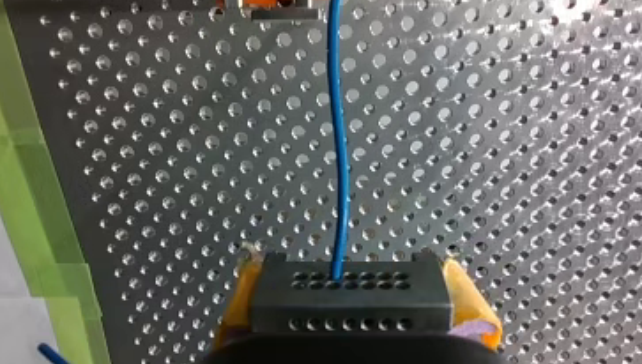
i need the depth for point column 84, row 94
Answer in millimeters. Roughly 371 mm from the viewpoint.
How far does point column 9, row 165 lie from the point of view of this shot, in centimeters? Depth: 38.6 cm.
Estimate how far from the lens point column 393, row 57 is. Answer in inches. It's roughly 13.7 in from the lens.
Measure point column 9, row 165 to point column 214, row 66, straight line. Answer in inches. I get 6.5 in.
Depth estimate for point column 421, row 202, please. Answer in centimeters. Somewhere near 38.0 cm.
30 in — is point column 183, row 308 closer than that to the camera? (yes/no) Yes.
